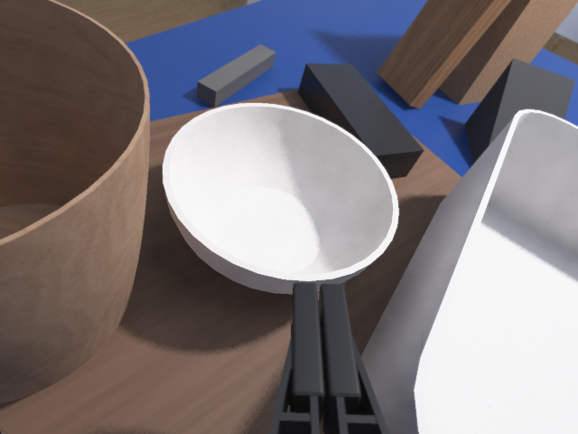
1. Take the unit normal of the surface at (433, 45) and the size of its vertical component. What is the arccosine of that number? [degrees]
73
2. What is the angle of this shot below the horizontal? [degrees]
48
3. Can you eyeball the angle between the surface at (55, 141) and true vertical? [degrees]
8
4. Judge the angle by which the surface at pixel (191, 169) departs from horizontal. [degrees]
63
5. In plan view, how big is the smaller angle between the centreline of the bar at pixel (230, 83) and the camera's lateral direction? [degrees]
62
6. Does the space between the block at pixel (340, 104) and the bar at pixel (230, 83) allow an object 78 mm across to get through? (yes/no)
no
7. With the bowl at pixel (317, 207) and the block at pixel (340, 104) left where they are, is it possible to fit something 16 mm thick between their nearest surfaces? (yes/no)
yes
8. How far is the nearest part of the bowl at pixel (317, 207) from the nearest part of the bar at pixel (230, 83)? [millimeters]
68
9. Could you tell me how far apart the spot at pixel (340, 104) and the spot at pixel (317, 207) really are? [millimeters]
93
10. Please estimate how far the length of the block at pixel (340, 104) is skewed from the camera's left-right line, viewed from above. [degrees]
67
